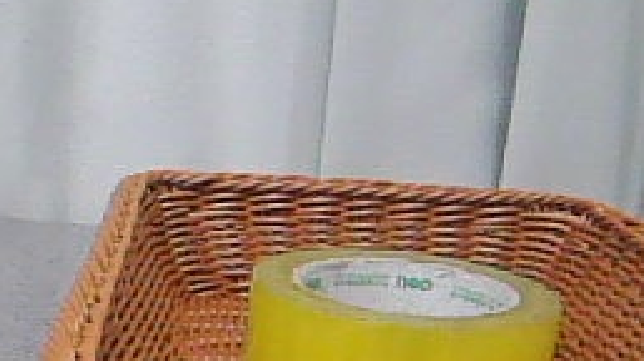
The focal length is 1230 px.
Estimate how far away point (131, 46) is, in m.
0.757
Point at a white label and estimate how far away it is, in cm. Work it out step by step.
Location: (379, 284)
Edge pixels: (294, 275), (520, 298)
Span in the image = sqrt((520 - 294)**2 + (298 - 275)**2) = 227 px
Physical span ~ 8.3 cm
Distance from the camera = focal length * physical span / span in the image = 1230 * 8.3 / 227 = 45.0 cm
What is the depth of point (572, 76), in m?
0.758
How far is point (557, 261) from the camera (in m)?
0.605
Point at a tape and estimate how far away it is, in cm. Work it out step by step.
Location: (387, 332)
Edge pixels: (250, 318), (552, 348)
Span in the image = sqrt((552 - 250)**2 + (348 - 318)**2) = 303 px
Physical span ~ 10.4 cm
Distance from the camera = focal length * physical span / span in the image = 1230 * 10.4 / 303 = 42.2 cm
